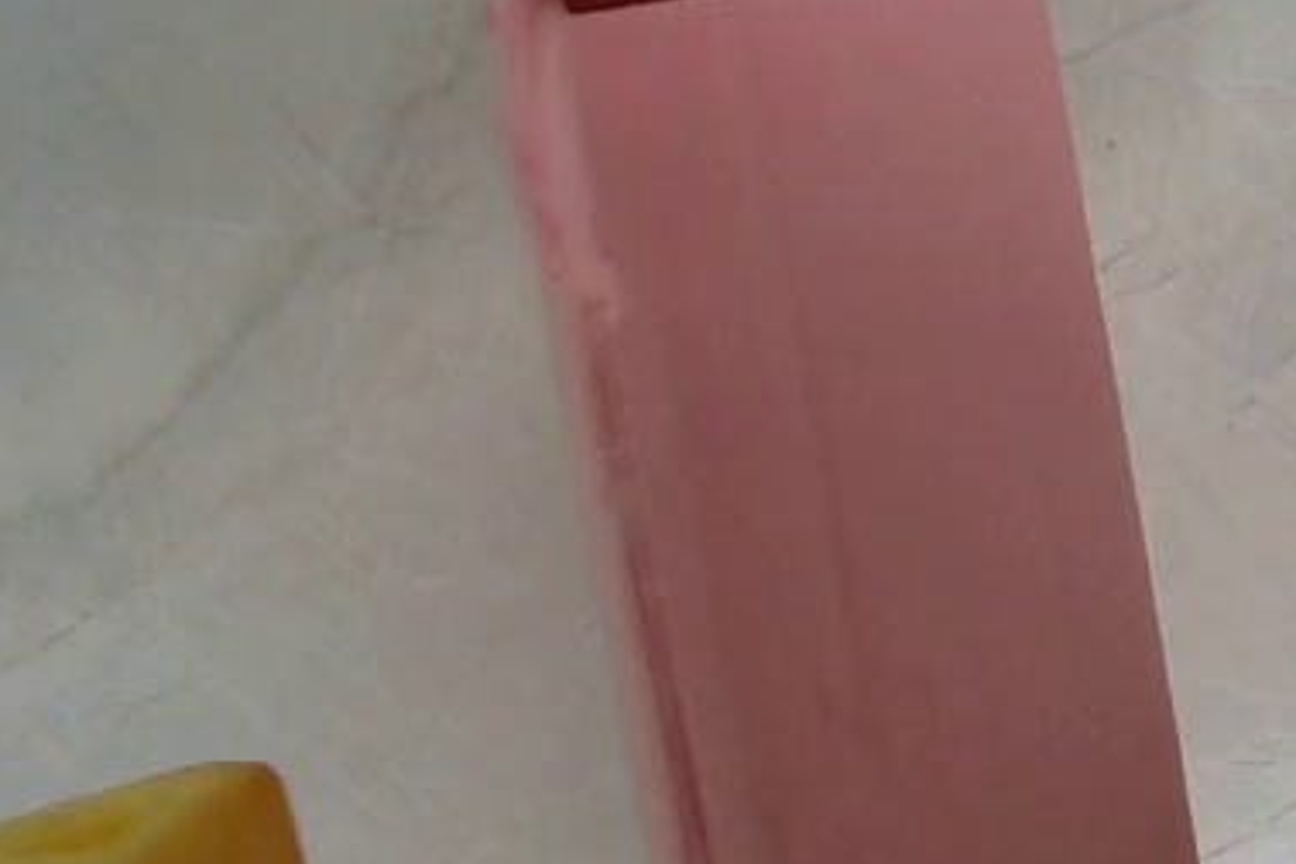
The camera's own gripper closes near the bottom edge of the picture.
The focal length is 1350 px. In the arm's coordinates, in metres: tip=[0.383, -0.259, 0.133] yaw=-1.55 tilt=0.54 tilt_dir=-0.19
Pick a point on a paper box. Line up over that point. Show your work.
Paper box: pixel (858, 567)
Where the gripper would land: (860, 830)
Error right in the image: about -0.001 m
Error up in the image: about 0.018 m
Image right, in the arm's axes = (cos(yaw), sin(yaw)) = (cos(-1.55), sin(-1.55)) = (0.021, -1.000)
Image up, in the arm's axes = (-sin(yaw), cos(yaw)) = (1.000, 0.021)
Move = error right * image right + error up * image up = -0.001 * (0.021, -1.000) + 0.018 * (1.000, 0.021) = (0.018, 0.001) m
New position = tip + move = (0.383, -0.259) + (0.018, 0.001) = (0.401, -0.258) m
Distance to move = sqrt(0.018^2 + 0.001^2) = 0.018 m
Lined up to begin with (within 0.02 m)? 0.018 < 0.02, so yes
